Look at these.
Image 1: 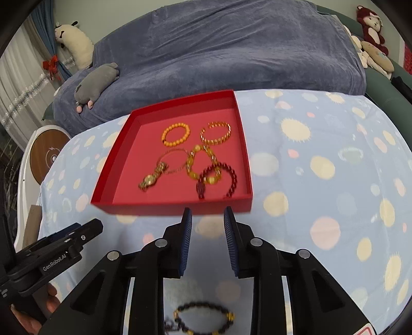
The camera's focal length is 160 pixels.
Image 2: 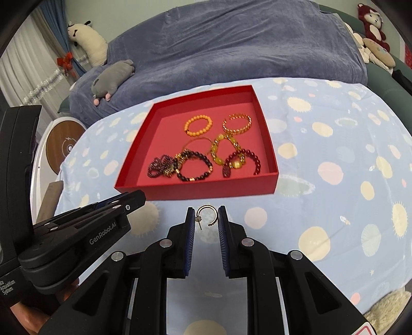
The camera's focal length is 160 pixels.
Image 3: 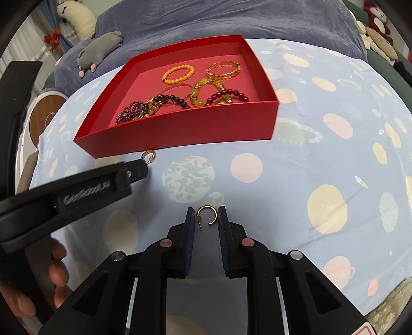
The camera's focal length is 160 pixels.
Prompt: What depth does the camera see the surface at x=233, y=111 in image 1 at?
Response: Roughly 323 millimetres

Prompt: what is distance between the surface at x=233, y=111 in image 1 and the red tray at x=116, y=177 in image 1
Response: Roughly 276 millimetres

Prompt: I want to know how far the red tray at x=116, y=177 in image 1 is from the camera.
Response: Roughly 273 millimetres

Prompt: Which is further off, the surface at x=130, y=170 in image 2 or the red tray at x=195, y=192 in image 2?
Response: The surface at x=130, y=170 in image 2

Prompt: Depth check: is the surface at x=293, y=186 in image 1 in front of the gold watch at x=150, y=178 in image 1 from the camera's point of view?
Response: Yes

